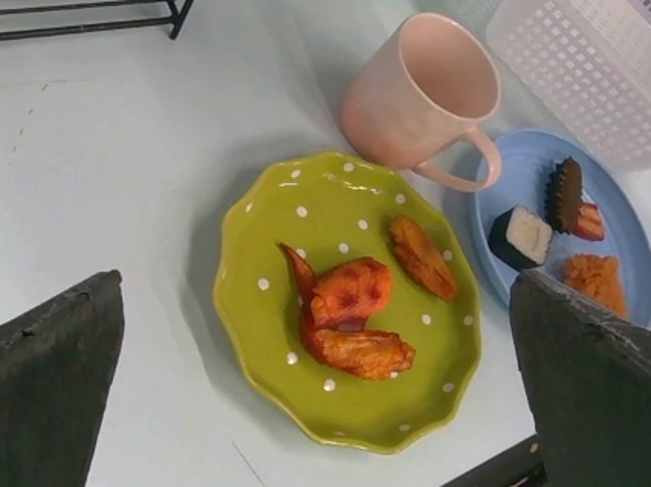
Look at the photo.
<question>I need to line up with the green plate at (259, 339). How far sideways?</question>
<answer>left: 3.5 cm</answer>
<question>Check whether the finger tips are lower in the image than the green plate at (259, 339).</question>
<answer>no</answer>
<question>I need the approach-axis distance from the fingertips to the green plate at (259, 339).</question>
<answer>roughly 10.5 cm</answer>
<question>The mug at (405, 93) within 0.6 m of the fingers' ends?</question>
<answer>yes</answer>
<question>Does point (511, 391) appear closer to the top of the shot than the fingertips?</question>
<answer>no</answer>
